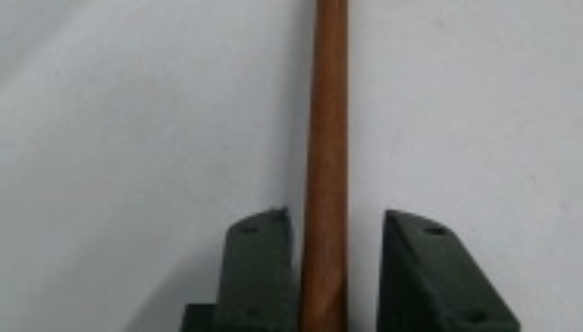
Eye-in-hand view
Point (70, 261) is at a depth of 11 cm.
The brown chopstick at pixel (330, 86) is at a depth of 13 cm.
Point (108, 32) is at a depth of 14 cm.
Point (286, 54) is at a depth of 14 cm.
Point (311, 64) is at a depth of 14 cm.
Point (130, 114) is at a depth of 13 cm.
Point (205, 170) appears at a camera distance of 12 cm.
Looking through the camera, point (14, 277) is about 11 cm away.
